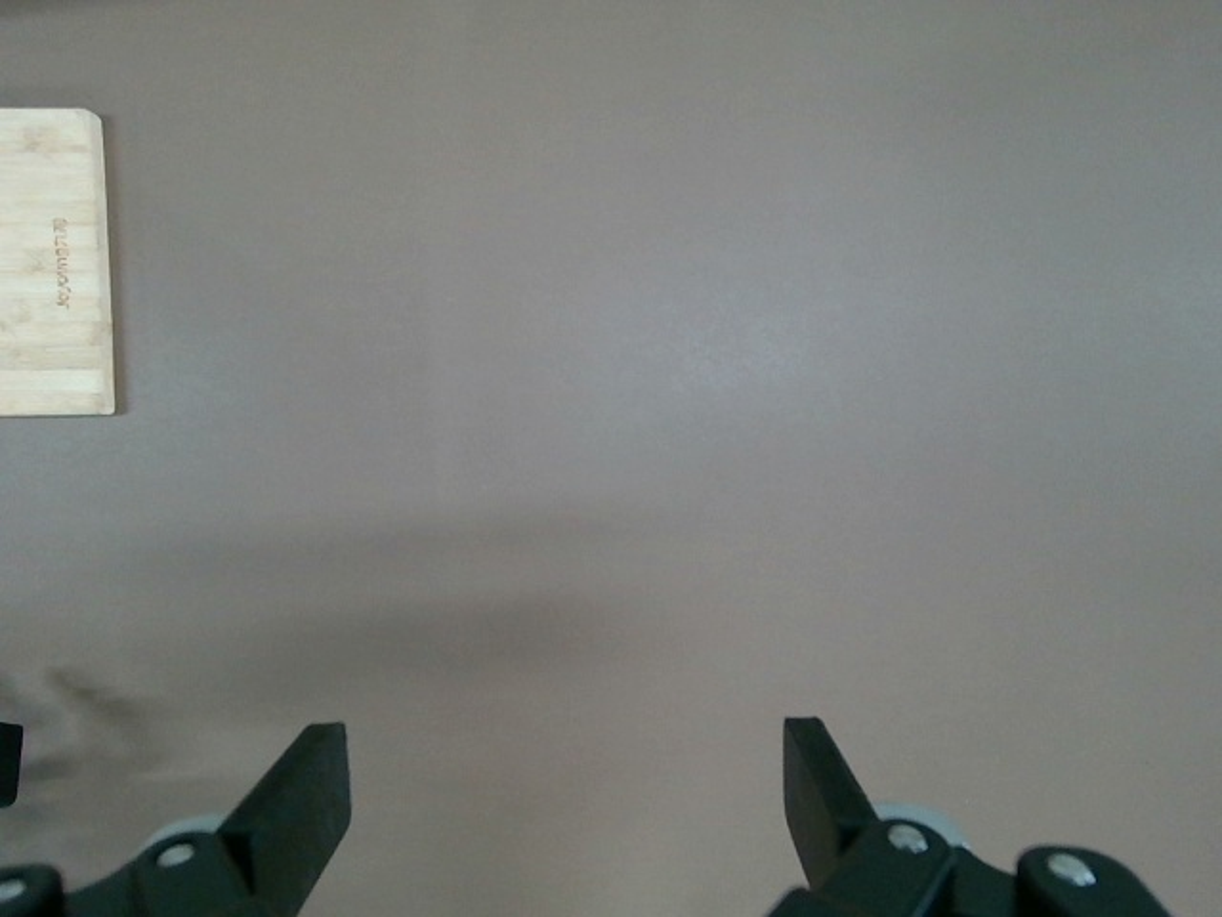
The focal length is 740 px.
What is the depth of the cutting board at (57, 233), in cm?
57.9
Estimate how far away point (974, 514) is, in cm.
60.8
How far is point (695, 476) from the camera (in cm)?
60.7
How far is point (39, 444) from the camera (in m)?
0.604
